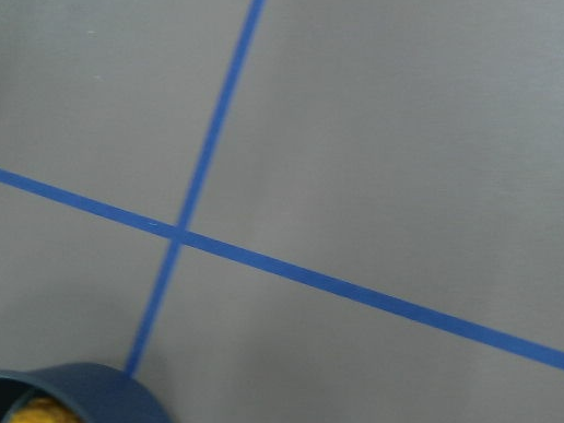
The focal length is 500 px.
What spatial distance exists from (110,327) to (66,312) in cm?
3.8

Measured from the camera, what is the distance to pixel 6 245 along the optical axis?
0.392m

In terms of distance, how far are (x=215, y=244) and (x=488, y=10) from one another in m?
0.243

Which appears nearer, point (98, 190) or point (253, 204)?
point (253, 204)

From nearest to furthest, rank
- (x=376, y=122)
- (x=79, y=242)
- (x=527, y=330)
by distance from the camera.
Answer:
(x=527, y=330) → (x=376, y=122) → (x=79, y=242)

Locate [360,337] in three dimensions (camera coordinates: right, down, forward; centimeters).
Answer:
(5.0, 8.1, 32.2)

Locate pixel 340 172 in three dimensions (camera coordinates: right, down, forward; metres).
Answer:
(0.040, -0.027, 0.340)

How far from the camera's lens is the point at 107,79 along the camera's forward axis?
39.3 cm

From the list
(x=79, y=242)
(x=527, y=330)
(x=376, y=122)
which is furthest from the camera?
(x=79, y=242)

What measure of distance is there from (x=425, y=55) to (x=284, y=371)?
0.757ft

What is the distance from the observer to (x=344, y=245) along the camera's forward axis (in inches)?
13.10

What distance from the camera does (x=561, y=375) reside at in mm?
294

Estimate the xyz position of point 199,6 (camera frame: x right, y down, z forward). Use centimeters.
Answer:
(-6.3, -15.6, 38.4)

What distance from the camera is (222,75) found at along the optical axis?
37.1 centimetres

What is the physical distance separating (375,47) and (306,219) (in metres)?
0.128

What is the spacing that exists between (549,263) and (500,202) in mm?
47

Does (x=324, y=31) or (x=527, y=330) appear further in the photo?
(x=324, y=31)

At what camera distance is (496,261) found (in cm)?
31.1

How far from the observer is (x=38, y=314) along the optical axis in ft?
1.237

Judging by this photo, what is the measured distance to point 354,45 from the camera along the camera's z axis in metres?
0.351

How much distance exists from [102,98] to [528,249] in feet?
1.055

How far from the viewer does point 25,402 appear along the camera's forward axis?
334 millimetres

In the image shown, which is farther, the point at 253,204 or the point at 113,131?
the point at 113,131
